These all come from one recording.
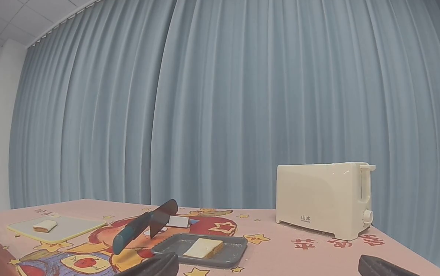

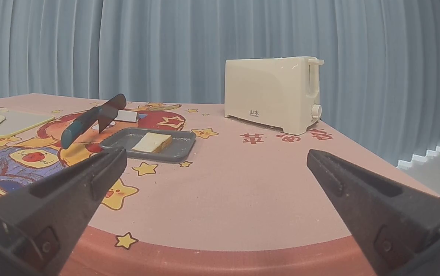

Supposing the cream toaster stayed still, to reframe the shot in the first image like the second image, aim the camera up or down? Down
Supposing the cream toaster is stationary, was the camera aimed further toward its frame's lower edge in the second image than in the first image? Yes
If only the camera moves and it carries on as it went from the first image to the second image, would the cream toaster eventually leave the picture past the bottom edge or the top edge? The top edge
